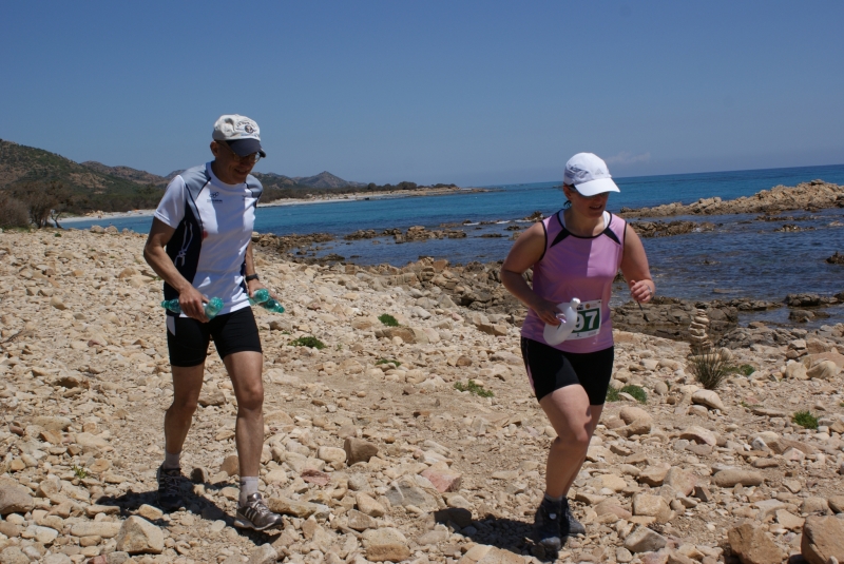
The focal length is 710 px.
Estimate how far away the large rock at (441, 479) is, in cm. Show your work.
Edges: (421, 474), (461, 481)
Real size ≈ 24.9 cm
Apparent size = √((461 − 421)² + (481 − 474)²) = 41 px
Distance = focal length × real size / apparent size = 710 × 24.9 / 41 = 431.2 cm
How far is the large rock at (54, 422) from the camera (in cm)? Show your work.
Edges: (32, 422), (71, 423)
Real size ≈ 26.1 cm
Apparent size = √((71 − 32)² + (423 − 422)²) = 39 px
Distance = focal length × real size / apparent size = 710 × 26.1 / 39 = 475.2 cm
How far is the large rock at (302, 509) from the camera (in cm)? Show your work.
Edges: (267, 503), (328, 514)
Real size ≈ 33.8 cm
Apparent size = √((328 − 267)² + (514 − 503)²) = 62 px
Distance = focal length × real size / apparent size = 710 × 33.8 / 62 = 387.1 cm
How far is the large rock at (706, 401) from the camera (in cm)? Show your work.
Edges: (691, 399), (725, 408)
Real size ≈ 31.8 cm
Apparent size = √((725 − 691)² + (408 − 399)²) = 35 px
Distance = focal length × real size / apparent size = 710 × 31.8 / 35 = 645.1 cm
